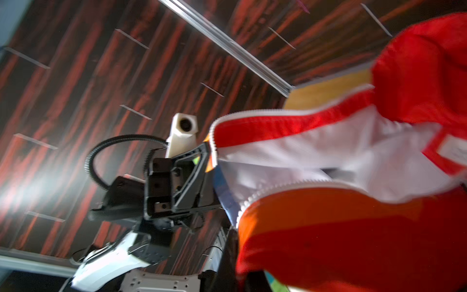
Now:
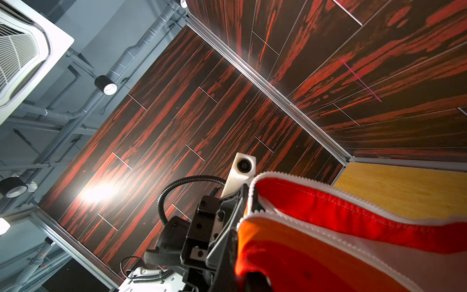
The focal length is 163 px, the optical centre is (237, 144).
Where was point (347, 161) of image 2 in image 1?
[289, 92]
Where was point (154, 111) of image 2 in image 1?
[61, 69]
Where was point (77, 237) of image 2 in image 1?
[9, 245]
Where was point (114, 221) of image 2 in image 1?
[55, 213]
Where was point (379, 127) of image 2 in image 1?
[309, 45]
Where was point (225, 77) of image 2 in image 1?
[150, 13]
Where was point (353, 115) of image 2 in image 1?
[287, 38]
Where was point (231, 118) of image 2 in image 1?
[170, 65]
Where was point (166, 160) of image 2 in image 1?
[102, 128]
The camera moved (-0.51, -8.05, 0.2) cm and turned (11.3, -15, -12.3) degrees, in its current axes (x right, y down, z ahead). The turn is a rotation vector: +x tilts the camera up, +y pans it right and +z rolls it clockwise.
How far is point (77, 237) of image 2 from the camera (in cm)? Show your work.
Match in image 1: (9, 245)
Lens distortion: small, but non-square pixels can throw off triangulation
Depth ≈ 70.1 cm
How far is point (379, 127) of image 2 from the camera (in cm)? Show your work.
Match in image 1: (309, 45)
Lens distortion: small, but non-square pixels can throw off triangulation
Depth ≈ 47.4 cm
